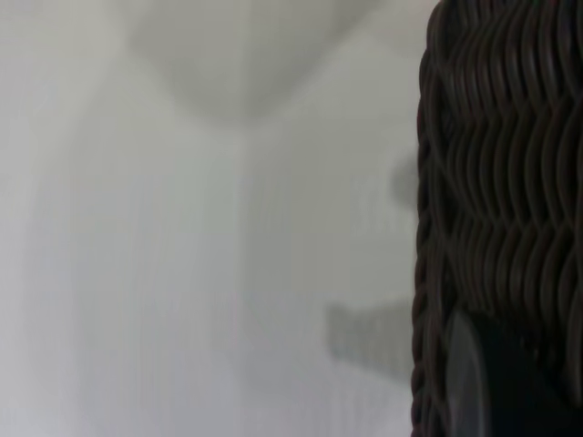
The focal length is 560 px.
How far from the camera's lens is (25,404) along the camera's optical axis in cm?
32.7

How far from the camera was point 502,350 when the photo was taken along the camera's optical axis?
107 millimetres

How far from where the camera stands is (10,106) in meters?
0.317

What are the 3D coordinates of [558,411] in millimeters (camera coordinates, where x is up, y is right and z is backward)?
(-30, 41, -89)

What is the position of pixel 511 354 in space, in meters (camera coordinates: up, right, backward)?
(-0.024, 0.040, -0.105)

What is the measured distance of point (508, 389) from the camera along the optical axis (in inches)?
3.71

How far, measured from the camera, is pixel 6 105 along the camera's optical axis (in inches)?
12.50

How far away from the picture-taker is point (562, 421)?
0.282ft

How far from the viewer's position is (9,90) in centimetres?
31.6

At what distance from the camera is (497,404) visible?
8.9 centimetres

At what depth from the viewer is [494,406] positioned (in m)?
0.089

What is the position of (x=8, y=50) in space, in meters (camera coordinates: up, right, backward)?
(0.098, -0.162, -0.316)
